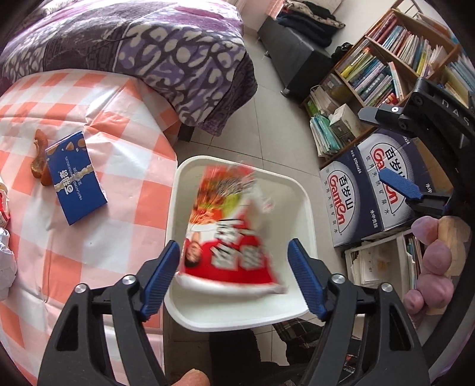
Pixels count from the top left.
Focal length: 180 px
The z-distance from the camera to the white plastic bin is 0.322 m.
